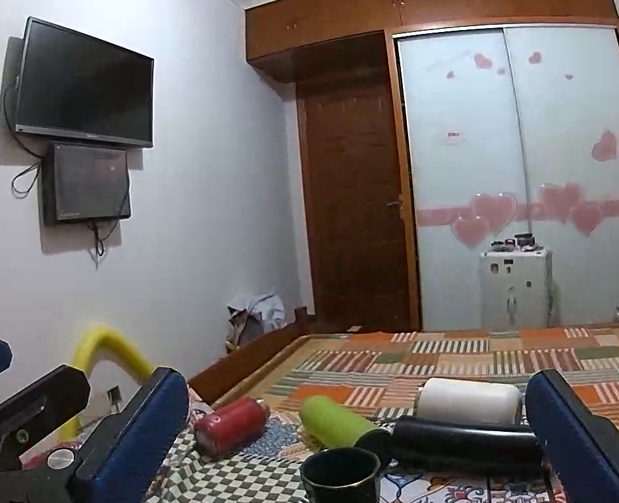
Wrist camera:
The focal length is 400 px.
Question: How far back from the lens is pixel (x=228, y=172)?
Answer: 2.456 meters

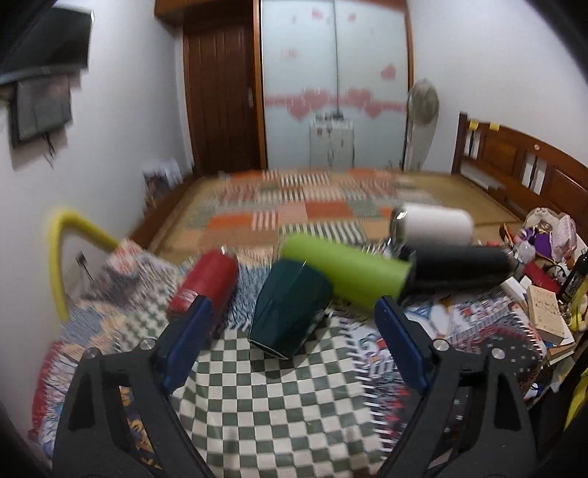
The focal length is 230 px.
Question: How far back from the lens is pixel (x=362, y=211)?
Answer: 0.885 meters

